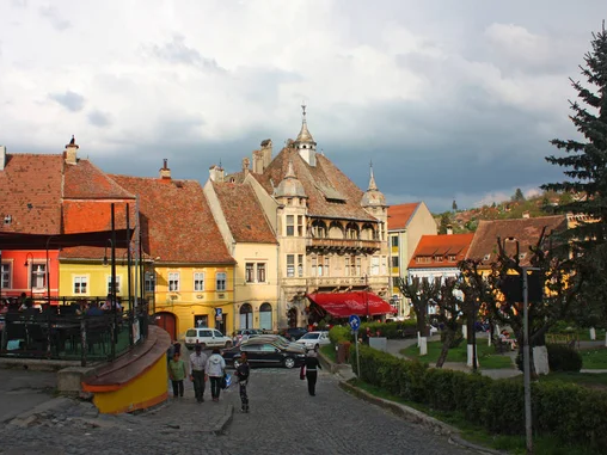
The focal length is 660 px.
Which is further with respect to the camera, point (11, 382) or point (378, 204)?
point (378, 204)

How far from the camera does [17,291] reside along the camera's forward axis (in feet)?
133

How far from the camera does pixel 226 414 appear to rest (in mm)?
16024

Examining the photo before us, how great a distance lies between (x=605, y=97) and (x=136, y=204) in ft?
102

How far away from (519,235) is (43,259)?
49439mm

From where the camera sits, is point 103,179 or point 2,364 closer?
point 2,364

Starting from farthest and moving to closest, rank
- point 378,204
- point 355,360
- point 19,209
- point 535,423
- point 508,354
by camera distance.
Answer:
point 378,204, point 19,209, point 508,354, point 355,360, point 535,423

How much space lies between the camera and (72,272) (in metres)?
43.9

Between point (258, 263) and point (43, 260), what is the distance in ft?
62.4

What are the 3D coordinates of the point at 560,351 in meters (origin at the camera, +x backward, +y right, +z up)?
(-24.73, 9.60, -4.63)

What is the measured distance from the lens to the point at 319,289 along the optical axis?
59930mm

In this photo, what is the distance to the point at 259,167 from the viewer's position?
66.9 m

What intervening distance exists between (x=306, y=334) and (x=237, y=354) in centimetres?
954

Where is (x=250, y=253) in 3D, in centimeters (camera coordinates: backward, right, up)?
(-5548, -448, -221)

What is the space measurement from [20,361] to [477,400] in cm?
1045

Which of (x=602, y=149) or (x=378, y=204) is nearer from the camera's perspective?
(x=602, y=149)

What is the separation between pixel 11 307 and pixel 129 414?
23.8 feet

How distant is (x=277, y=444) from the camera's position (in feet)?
43.8

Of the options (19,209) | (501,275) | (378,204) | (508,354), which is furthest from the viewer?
(378,204)

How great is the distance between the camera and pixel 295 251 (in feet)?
190

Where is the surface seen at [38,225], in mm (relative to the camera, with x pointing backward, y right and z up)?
(-42598, -17172, 154)

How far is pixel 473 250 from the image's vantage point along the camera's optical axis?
71490 millimetres

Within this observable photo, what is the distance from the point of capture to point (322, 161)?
70343 mm
